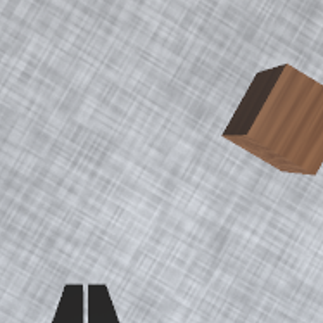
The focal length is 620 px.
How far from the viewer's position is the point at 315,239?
14.72 inches

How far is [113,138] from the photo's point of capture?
13.65 inches

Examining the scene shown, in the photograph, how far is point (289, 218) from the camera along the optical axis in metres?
0.370

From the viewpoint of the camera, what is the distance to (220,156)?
0.360 meters

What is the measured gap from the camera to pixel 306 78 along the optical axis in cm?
32.5

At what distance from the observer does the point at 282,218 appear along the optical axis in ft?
1.211
